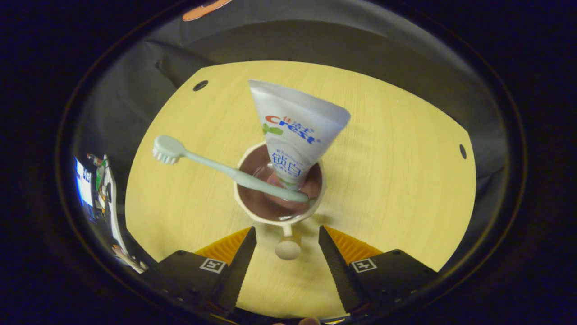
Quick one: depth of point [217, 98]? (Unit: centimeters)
28.5 centimeters
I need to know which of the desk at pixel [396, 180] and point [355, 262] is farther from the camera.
the desk at pixel [396, 180]
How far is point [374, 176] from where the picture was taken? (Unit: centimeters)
21.3 centimeters
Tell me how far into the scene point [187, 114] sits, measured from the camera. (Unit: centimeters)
28.4 centimeters
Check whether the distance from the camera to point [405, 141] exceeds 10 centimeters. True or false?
true
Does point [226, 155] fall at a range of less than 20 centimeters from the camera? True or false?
false
